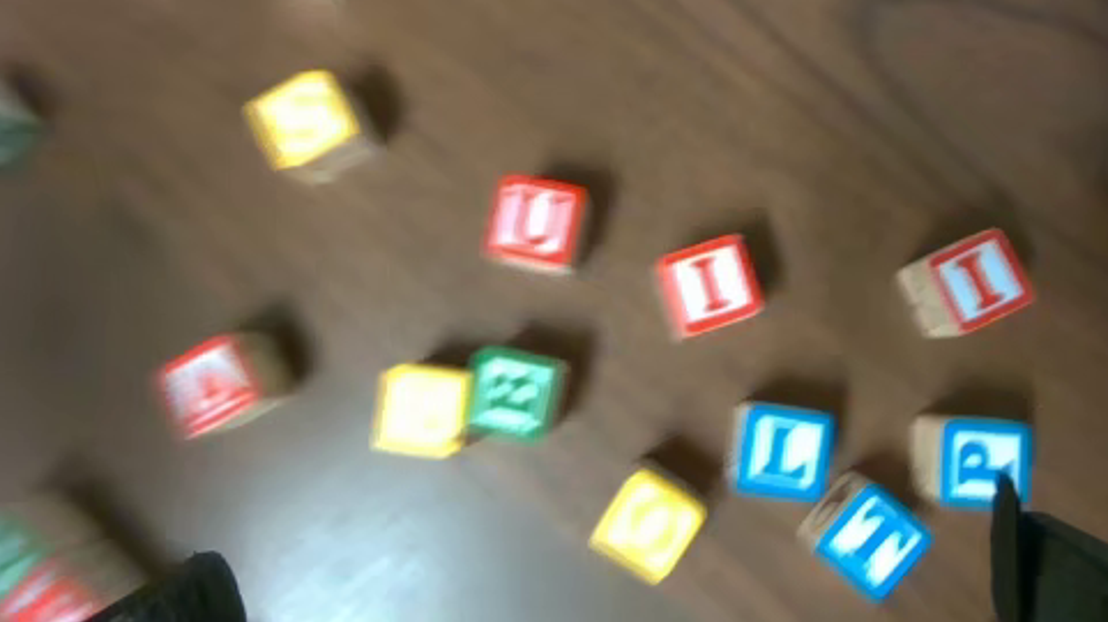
**Camera's view: is leftward or rightward the way to push the green block at 519,376 so it ends up touching the cube at 708,277?**
rightward

**If a scanner bar swept this photo starting at its right side, which would it pass over later, the cube at 708,277 or the green block at 519,376?**
the green block

